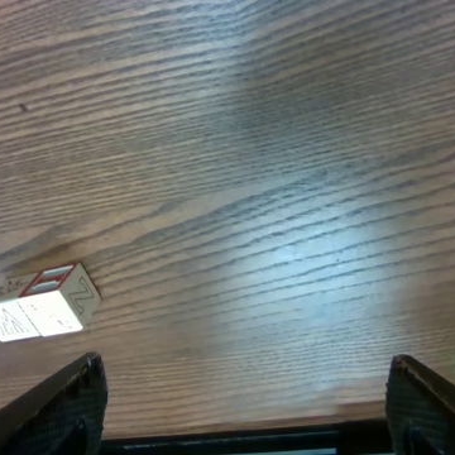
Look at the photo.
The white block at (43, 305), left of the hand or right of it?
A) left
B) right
A) left
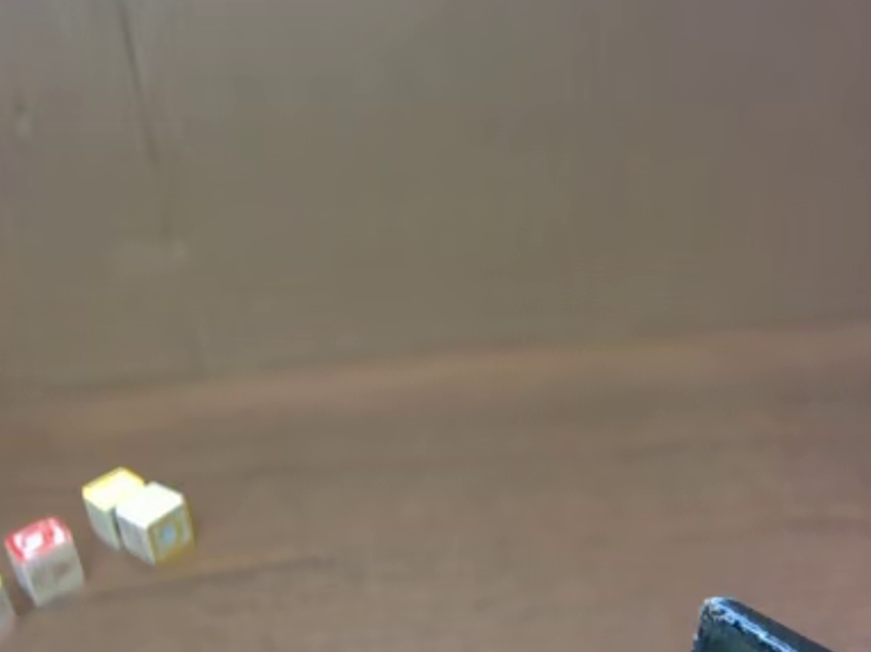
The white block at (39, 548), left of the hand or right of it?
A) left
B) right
A) left
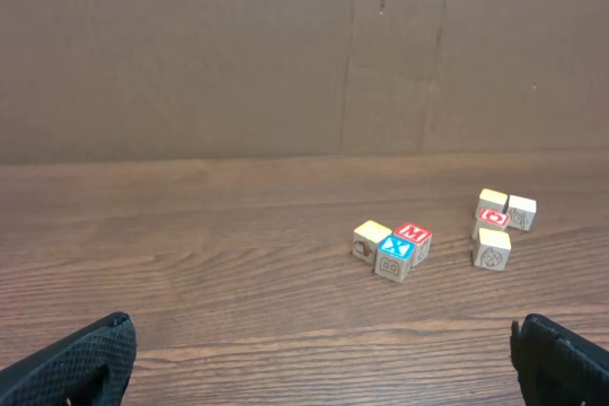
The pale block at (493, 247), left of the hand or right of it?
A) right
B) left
A) right
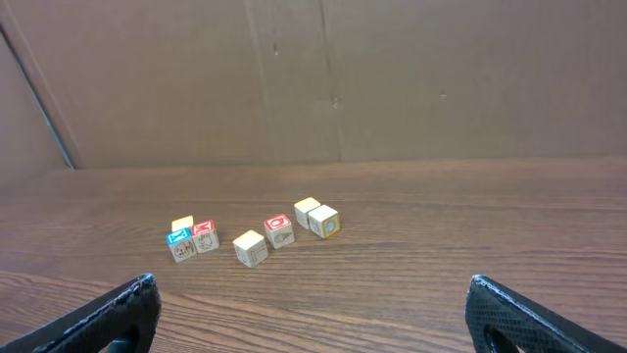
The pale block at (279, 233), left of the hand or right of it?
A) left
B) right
A) left
